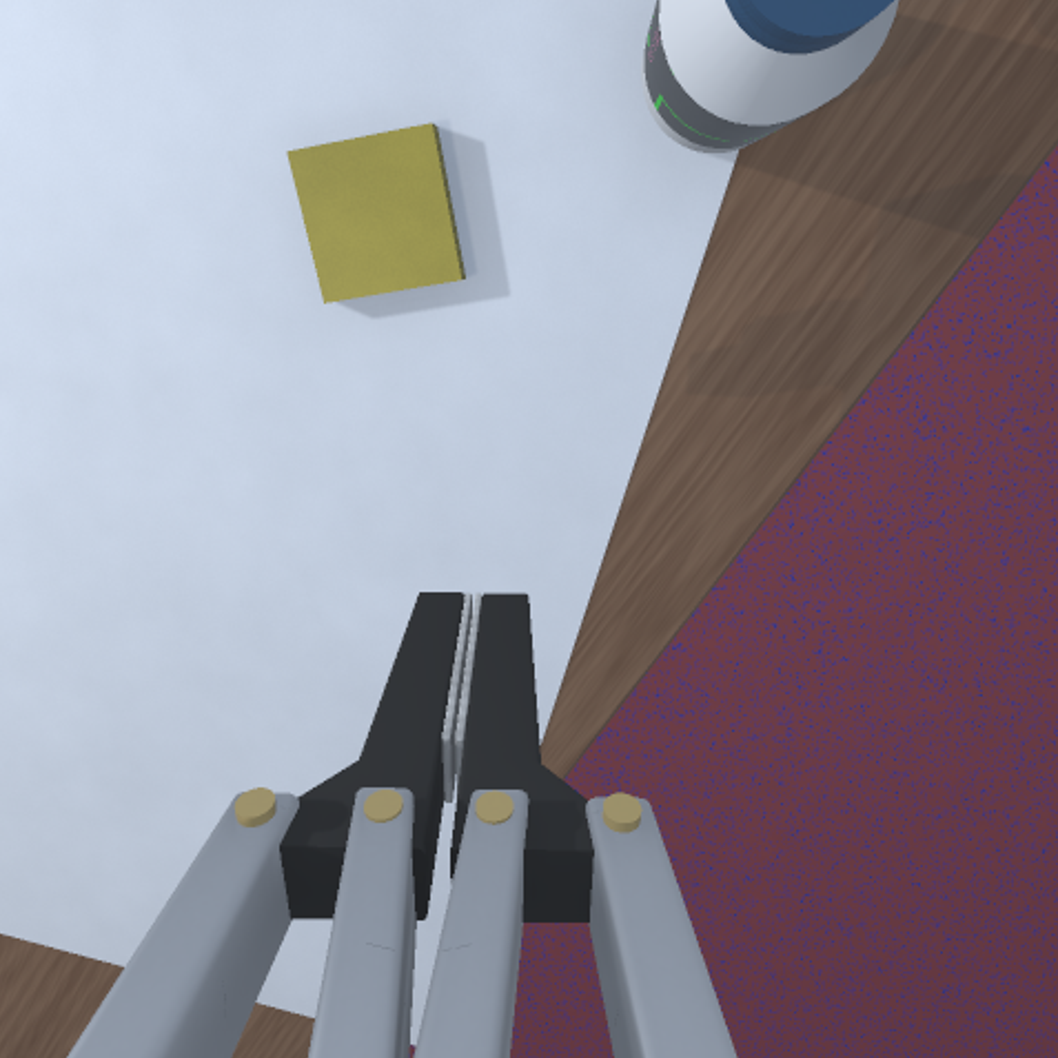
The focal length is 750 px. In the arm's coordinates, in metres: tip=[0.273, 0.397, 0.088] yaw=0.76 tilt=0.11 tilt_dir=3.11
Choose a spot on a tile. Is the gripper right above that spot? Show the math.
Tile: pixel (378, 214)
Spot straight below the gripper: (528, 443)
Error right in the picture ≈ -0.047 m
Error up in the picture ≈ 0.074 m
Picture right, in the arm's axes = (cos(yaw), sin(yaw)) = (cos(0.76), sin(0.76)) = (0.725, 0.689)
Picture up, in the arm's axes = (-sin(yaw), cos(yaw)) = (-0.689, 0.725)
Move = error right × picture right + error up × picture up = -0.047 × (0.725, 0.689) + 0.074 × (-0.689, 0.725) = (-0.085, 0.021) m
Goal = tip + move = (0.273, 0.397) + (-0.085, 0.021) = (0.188, 0.418) m
Distance to move = √((-0.085)² + 0.021²) = 0.088 m
Lined up (within 0.02 m)? 0.088 ≥ 0.02, so no
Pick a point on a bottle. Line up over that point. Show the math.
Bottle: pixel (777, 3)
Spot straight below the gripper: (528, 443)
Error right in the picture ≈ 0.048 m
Error up in the picture ≈ 0.105 m
Picture right, in the arm's axes = (cos(yaw), sin(yaw)) = (cos(0.76), sin(0.76)) = (0.725, 0.689)
Picture up, in the arm's axes = (-sin(yaw), cos(yaw)) = (-0.689, 0.725)
Move = error right × picture right + error up × picture up = 0.048 × (0.725, 0.689) + 0.105 × (-0.689, 0.725) = (-0.038, 0.109) m
Goal = tip + move = (0.273, 0.397) + (-0.038, 0.109) = (0.235, 0.506) m
Distance to move = √((-0.038)² + 0.109²) = 0.115 m
Lined up before the move (within 0.02 m)? 0.115 ≥ 0.02, so no
